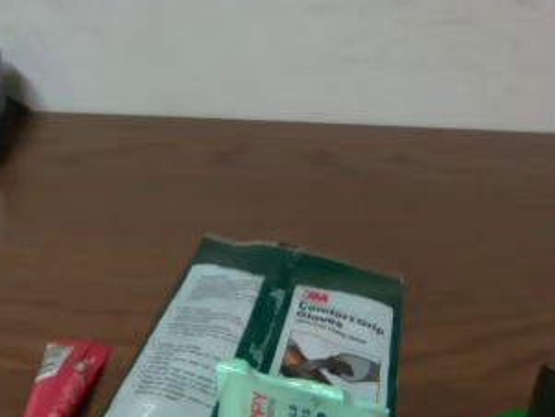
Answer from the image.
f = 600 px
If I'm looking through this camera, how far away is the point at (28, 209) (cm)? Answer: That's 43.3 cm.
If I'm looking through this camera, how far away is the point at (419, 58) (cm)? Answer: That's 59.1 cm.
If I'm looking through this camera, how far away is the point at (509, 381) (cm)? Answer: That's 33.6 cm.
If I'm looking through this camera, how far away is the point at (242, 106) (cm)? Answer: That's 60.7 cm.
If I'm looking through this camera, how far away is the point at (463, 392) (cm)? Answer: That's 32.6 cm.
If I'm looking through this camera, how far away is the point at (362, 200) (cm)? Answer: That's 48.8 cm.
